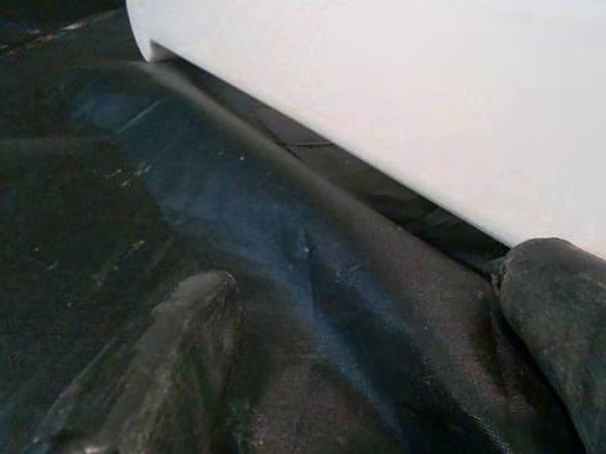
Input: Please determine how far apart the surface at <341, 325> and the surface at <169, 324> are. (in centimeters) Use a full sentence.
Output: A string stretched from the surface at <341, 325> to the surface at <169, 324> would measure 4.9 centimeters.
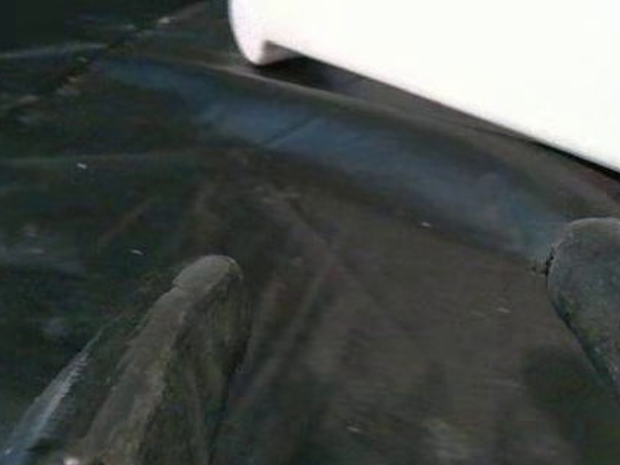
Input: Please determine how far apart the surface at <603, 355> and the surface at <594, 256> are. (in centimeters) Use a full sentence.
Output: A string stretched from the surface at <603, 355> to the surface at <594, 256> would measure 1.5 centimeters.
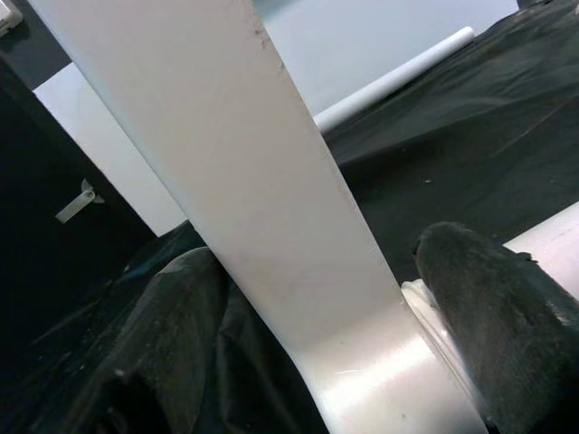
Input: Please determine how far apart the surface at <413, 318> and the surface at <167, 282> are. (in centimeters) Use a full sentence.
Output: A string stretched from the surface at <413, 318> to the surface at <167, 282> would measure 6.0 centimeters.
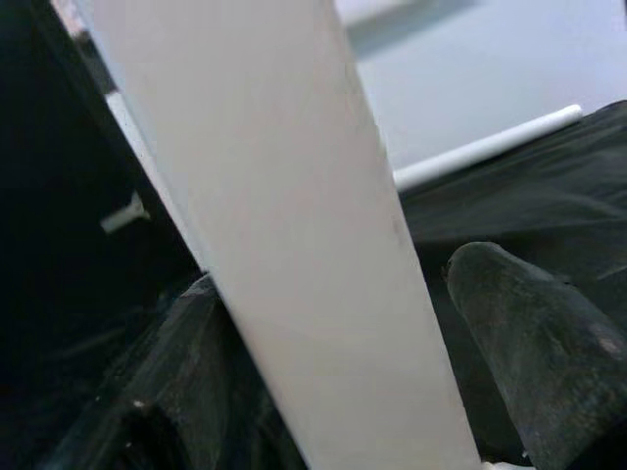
Input: Please determine how far apart the surface at <220, 108> and the surface at <512, 299> are. (in centimeters) Use a full sentence.
Output: A string stretched from the surface at <220, 108> to the surface at <512, 299> would measure 6.3 centimeters.
